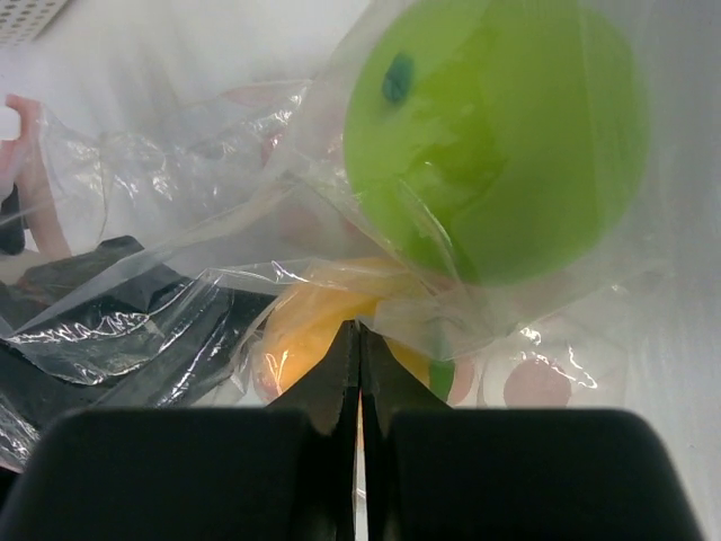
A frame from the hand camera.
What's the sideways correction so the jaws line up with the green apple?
Compared with the fingertips, the green apple sits off to the side by 0.047 meters right.

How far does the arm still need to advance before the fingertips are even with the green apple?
The gripper's remaining advance to be level with the green apple is 0.051 meters.

